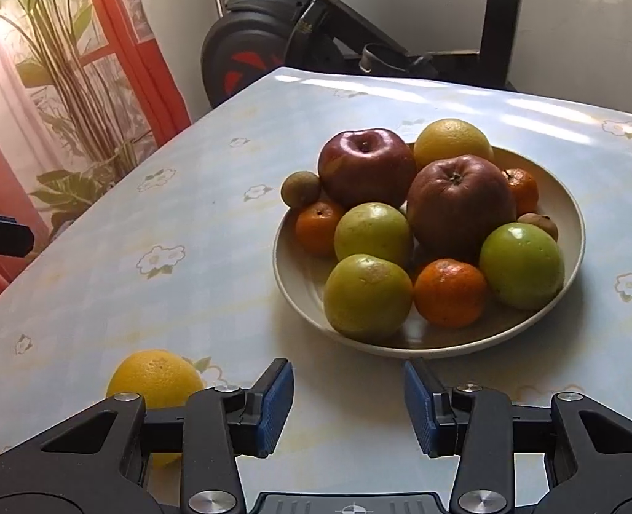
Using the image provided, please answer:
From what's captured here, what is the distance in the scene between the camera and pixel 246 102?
0.579m

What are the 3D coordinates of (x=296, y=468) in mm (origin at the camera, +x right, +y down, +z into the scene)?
(-11, 105, 211)

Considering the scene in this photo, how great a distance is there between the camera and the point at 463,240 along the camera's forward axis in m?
0.246

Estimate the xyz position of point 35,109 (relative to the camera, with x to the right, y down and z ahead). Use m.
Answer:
(-0.488, -0.251, 0.656)

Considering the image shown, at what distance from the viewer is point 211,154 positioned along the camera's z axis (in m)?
0.490

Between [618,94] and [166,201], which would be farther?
[618,94]

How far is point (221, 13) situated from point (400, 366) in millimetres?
1339

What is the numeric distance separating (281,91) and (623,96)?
0.860m

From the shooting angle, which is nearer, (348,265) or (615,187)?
(348,265)

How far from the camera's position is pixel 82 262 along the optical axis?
0.402 meters

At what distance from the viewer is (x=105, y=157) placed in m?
0.795

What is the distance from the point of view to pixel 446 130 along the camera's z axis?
0.296m

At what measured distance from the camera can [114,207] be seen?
18.37 inches

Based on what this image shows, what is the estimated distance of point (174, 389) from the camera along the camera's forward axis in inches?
8.39

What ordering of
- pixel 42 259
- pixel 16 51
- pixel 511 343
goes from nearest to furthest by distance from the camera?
pixel 511 343, pixel 42 259, pixel 16 51

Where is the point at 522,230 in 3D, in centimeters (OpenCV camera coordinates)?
(10.8, -1.4, 22.4)

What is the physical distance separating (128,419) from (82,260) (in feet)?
1.248

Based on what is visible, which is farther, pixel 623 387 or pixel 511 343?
pixel 511 343

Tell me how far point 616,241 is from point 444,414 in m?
0.237

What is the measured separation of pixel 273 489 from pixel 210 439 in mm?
149

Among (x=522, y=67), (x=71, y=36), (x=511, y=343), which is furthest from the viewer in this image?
(x=522, y=67)

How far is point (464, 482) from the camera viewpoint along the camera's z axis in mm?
61

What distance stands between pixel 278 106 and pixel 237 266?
27.8 cm
